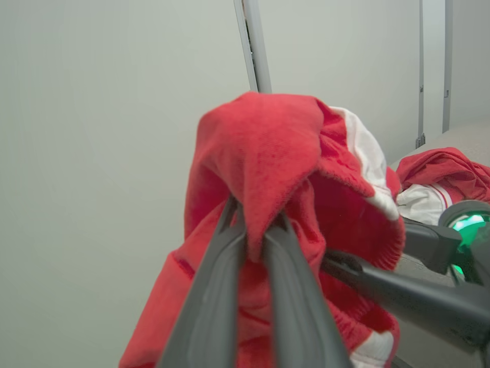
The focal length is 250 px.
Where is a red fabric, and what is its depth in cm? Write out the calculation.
Location: (440, 166)
Opposite edges: (447, 191), (458, 150)
Span in the image = √((458 − 447)² + (191 − 150)²) = 42 px
Physical span ≈ 7.6 cm
Distance = focal length × physical span / span in the image = 250 × 7.6 / 42 = 45.2 cm
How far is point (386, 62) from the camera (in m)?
1.117
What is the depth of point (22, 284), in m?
0.479
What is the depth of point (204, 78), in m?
0.635
